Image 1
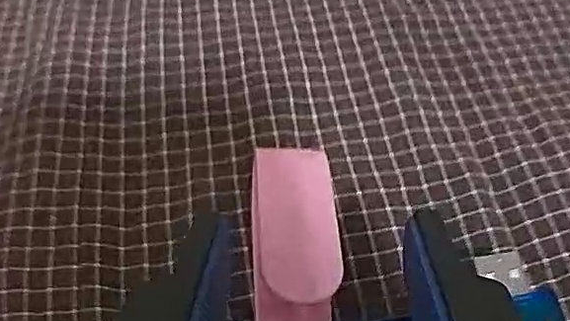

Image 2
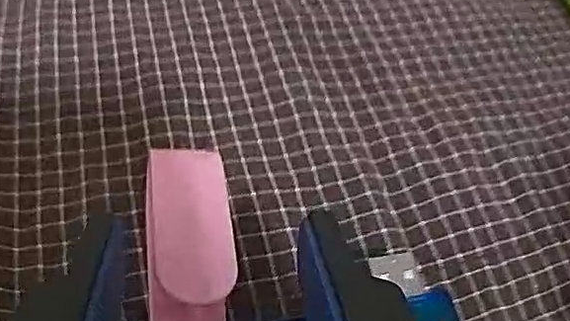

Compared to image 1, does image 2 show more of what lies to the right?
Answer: yes
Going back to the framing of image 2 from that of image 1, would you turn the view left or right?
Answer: right
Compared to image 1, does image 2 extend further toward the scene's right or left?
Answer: right
